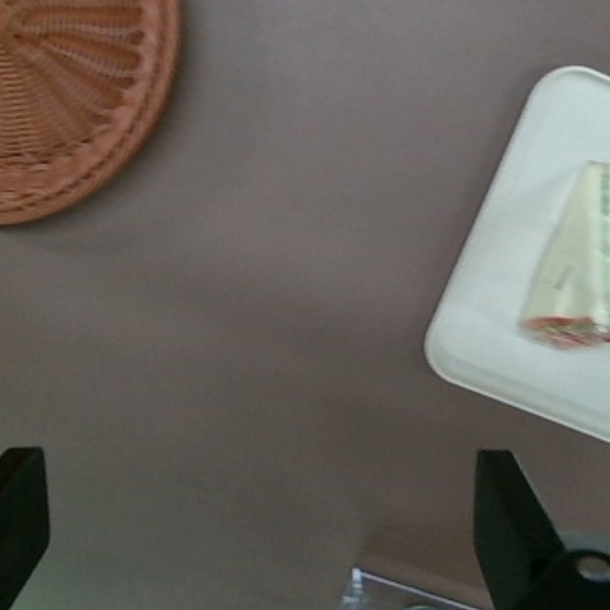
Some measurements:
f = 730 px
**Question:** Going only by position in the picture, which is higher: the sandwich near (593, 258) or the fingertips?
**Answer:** the sandwich near (593, 258)

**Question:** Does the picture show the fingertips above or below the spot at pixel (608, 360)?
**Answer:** below

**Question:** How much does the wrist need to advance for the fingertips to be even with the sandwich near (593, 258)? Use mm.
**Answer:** 337 mm

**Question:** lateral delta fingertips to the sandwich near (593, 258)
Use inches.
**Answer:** right 7.9 in

